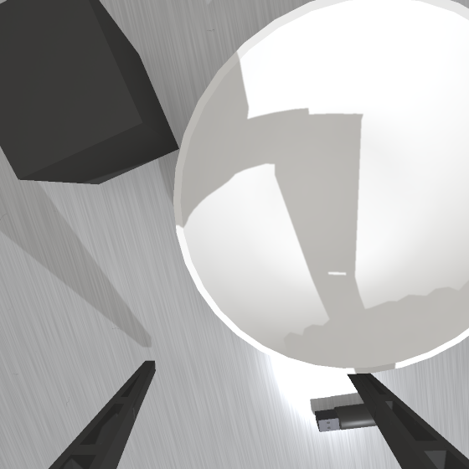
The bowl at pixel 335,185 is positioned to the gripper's right.
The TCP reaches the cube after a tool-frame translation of 6 cm to the left, 13 cm up and 4 cm back.
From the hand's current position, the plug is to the right.
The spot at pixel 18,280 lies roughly 14 cm from the fingertips.
